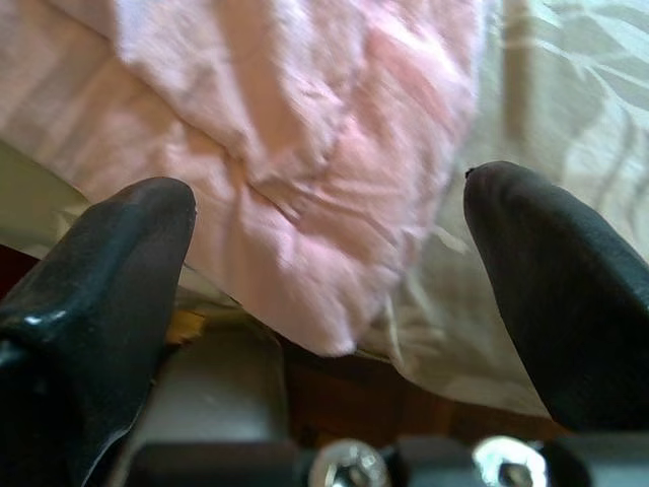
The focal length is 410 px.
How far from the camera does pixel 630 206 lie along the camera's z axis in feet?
0.565

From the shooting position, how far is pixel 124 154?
148 mm

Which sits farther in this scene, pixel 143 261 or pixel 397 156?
pixel 397 156

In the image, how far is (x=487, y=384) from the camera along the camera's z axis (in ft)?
0.689

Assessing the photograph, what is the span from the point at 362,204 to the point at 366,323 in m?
0.047

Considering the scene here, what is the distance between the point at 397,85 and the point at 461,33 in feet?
0.120

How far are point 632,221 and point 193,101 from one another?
0.186m

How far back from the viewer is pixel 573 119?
174mm

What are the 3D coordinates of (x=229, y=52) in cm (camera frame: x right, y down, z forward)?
(-3.2, -6.4, 13.9)

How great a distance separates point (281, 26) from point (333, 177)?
5.4 centimetres

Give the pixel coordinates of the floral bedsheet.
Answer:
(568, 113)

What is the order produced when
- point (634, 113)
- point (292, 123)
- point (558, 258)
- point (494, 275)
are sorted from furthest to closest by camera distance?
point (634, 113), point (292, 123), point (494, 275), point (558, 258)

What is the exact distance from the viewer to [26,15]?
0.132 meters

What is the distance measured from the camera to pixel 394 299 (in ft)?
0.590

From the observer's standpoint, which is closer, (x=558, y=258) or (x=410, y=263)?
(x=558, y=258)

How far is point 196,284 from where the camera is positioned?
18.1 centimetres

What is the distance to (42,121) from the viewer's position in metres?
0.145

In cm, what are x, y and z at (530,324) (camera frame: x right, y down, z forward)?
(3.8, 1.6, 7.4)
